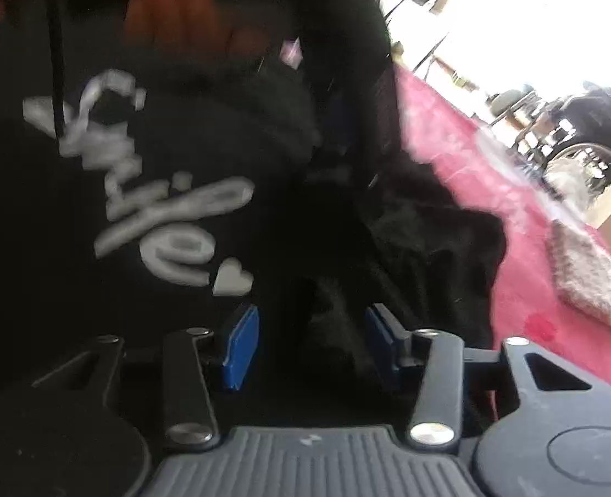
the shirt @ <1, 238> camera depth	0.134 m
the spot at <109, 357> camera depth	0.077 m
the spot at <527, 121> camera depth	1.804 m
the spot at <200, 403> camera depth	0.066 m
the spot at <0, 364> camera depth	0.105 m
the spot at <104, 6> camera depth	0.138 m
